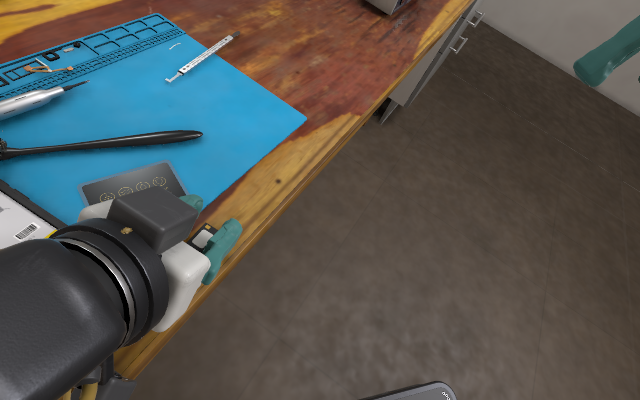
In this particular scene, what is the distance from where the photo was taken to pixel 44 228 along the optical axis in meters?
0.257

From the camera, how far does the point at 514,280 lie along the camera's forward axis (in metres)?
1.402

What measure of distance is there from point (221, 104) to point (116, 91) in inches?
4.15

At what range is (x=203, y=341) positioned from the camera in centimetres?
94.1

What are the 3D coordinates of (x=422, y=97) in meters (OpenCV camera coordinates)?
(0.586, -0.586, 1.965)

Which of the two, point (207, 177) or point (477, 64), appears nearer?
point (207, 177)

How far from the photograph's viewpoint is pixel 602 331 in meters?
1.390

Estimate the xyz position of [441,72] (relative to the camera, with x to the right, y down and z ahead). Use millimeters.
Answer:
(777, -816, 2198)

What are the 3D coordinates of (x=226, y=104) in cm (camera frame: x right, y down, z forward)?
(-10.8, -11.0, 39.6)

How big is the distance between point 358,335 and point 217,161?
2.940 ft

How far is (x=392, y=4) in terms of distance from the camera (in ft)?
2.066

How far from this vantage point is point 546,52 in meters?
2.827

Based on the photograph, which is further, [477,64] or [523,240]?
[477,64]

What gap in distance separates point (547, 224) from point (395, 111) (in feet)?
3.042

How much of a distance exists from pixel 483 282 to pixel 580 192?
41.16 inches

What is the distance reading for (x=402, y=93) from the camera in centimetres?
154.9

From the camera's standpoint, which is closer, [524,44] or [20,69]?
[20,69]

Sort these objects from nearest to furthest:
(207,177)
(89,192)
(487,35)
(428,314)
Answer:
1. (89,192)
2. (207,177)
3. (428,314)
4. (487,35)

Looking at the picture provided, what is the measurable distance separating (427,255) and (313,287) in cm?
49.5

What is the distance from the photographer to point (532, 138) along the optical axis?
2.078 meters

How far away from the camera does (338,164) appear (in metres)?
1.470

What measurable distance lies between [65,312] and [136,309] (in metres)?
0.034

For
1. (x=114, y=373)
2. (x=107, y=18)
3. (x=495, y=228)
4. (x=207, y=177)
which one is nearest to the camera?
(x=114, y=373)
